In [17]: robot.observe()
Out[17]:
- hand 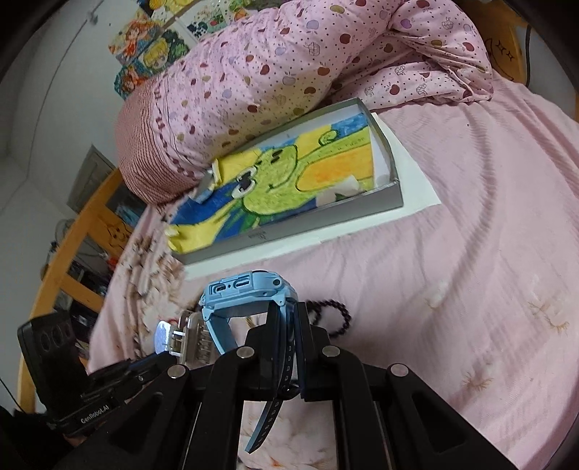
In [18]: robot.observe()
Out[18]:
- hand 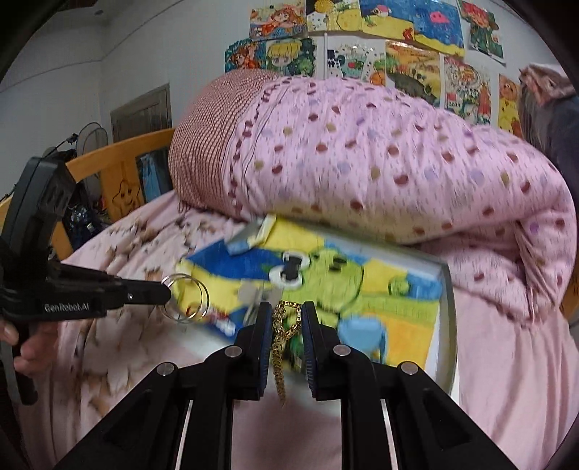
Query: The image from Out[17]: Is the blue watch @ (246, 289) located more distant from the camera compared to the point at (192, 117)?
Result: No
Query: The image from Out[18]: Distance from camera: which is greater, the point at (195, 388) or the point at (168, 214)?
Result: That's the point at (168, 214).
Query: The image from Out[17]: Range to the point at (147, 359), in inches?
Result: 6.1 inches, roughly.
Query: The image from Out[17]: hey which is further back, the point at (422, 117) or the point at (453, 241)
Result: I'd go with the point at (422, 117).
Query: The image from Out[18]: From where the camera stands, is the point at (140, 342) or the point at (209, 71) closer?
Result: The point at (140, 342) is closer.
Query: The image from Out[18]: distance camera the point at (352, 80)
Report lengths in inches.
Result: Approximately 15.4 inches.
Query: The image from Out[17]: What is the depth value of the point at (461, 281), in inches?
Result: 5.1 inches from the camera.
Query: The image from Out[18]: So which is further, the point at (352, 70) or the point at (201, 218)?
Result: Probably the point at (352, 70).
